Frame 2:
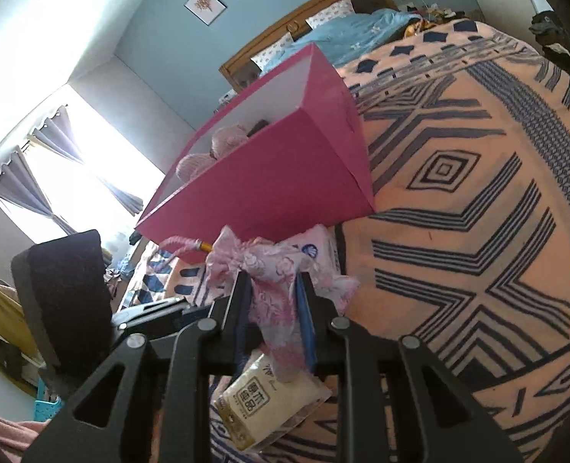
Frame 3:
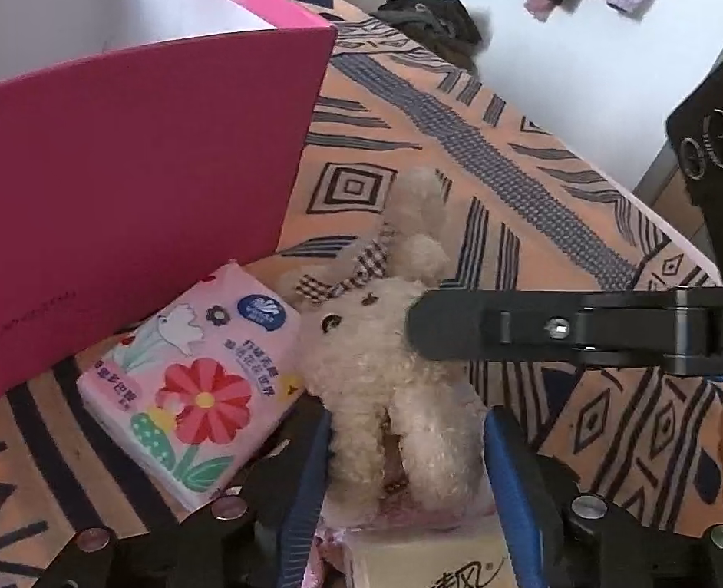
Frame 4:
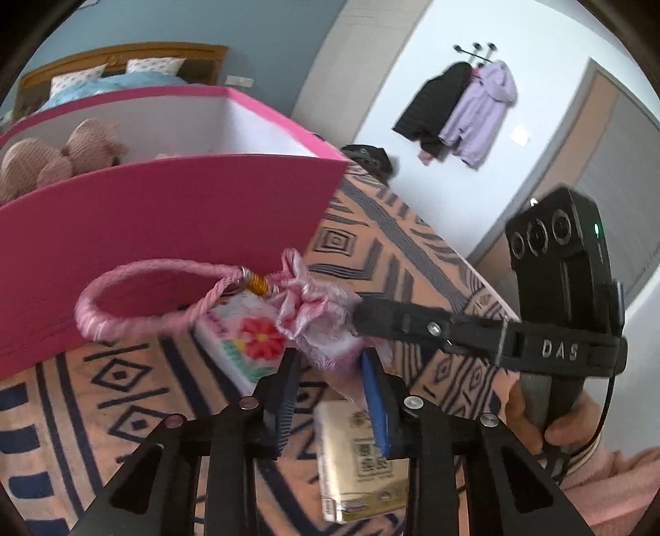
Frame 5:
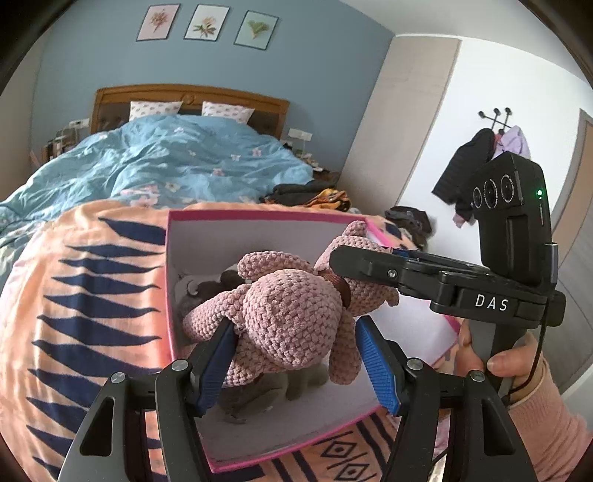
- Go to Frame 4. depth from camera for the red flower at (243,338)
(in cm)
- ~13.1 cm.
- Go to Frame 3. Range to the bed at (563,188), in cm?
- ~33.6 cm.
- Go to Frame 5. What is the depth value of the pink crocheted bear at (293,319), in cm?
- ~9.6 cm.
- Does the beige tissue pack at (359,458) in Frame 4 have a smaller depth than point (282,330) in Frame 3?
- Yes.
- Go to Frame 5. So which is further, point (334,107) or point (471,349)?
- Point (334,107).
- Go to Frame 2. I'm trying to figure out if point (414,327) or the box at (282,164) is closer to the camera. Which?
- Point (414,327).
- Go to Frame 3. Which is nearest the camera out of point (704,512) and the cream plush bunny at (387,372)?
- The cream plush bunny at (387,372).
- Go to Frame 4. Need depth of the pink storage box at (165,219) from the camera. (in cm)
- ~9.5 cm.
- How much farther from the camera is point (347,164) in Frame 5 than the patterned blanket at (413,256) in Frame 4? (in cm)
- 196.8 cm.
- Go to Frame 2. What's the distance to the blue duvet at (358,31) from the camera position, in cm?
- ~102.8 cm.
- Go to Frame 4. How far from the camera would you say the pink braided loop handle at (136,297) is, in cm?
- ~11.3 cm.
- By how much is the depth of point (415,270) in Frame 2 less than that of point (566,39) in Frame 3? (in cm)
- 108.4 cm.
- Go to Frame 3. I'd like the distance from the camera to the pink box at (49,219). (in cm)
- ~10.7 cm.
